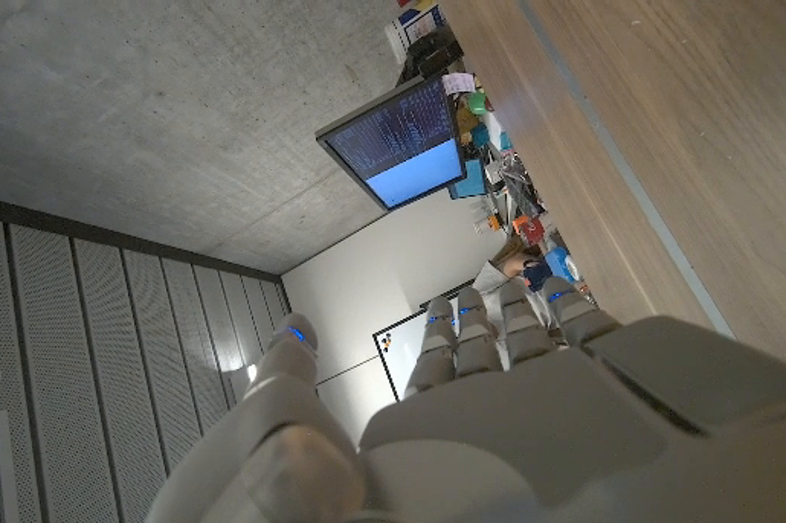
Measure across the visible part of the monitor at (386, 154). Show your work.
Physical span ≈ 36.0 cm
Edge pixels: (348, 174), (453, 121)
Span in pixels = sqrt((453 - 348)^2 + (174 - 121)^2) = 118 px
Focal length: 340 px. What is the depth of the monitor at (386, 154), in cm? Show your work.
Depth = focal length * physical span / span in pixels = 340 * 36.0 / 118 = 103.7 cm
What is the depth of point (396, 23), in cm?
102.7
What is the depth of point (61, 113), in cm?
105.0
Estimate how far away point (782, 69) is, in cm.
15.7
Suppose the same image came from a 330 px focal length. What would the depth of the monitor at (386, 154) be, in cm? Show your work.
Depth = focal length * physical span / span in pixels = 330 * 36.0 / 118 = 100.7 cm
